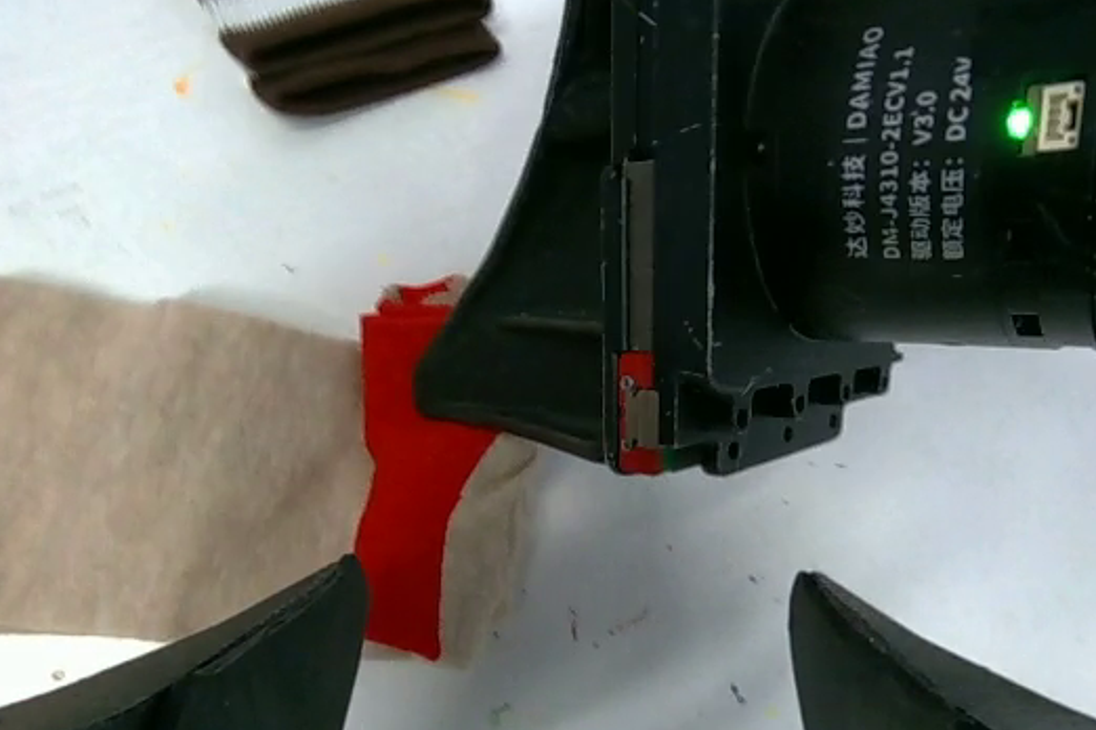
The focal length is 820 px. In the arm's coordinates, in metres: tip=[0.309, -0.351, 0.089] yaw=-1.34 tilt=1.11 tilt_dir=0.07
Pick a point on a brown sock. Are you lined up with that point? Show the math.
Brown sock: pixel (322, 45)
Spot straight below the gripper: (505, 609)
Offset right in the image ≈ -0.057 m
Offset up in the image ≈ 0.144 m
Image right, in the arm's axes = (cos(yaw), sin(yaw)) = (cos(-1.34), sin(-1.34)) = (0.229, -0.973)
Image up, in the arm's axes = (-sin(yaw), cos(yaw)) = (0.973, 0.229)
Move = offset right · image right + offset up · image up = -0.057 · (0.229, -0.973) + 0.144 · (0.973, 0.229) = (0.127, 0.088) m
New position = tip + move = (0.309, -0.351) + (0.127, 0.088) = (0.436, -0.263) m
Distance to move = √(0.127² + 0.088²) = 0.155 m
Lined up (within 0.02 m)? 0.155 ≥ 0.02, so no
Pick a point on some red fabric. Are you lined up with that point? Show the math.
Red fabric: pixel (425, 458)
Spot straight below the gripper: (505, 609)
Offset right in the image ≈ -0.024 m
Offset up in the image ≈ 0.035 m
Image right, in the arm's axes = (cos(yaw), sin(yaw)) = (cos(-1.34), sin(-1.34)) = (0.229, -0.973)
Image up, in the arm's axes = (-sin(yaw), cos(yaw)) = (0.973, 0.229)
Move = offset right · image right + offset up · image up = -0.024 · (0.229, -0.973) + 0.035 · (0.973, 0.229) = (0.029, 0.031) m
New position = tip + move = (0.309, -0.351) + (0.029, 0.031) = (0.338, -0.320) m
Distance to move = √(0.029² + 0.031²) = 0.042 m
Lined up (within 0.02 m)? 0.042 ≥ 0.02, so no
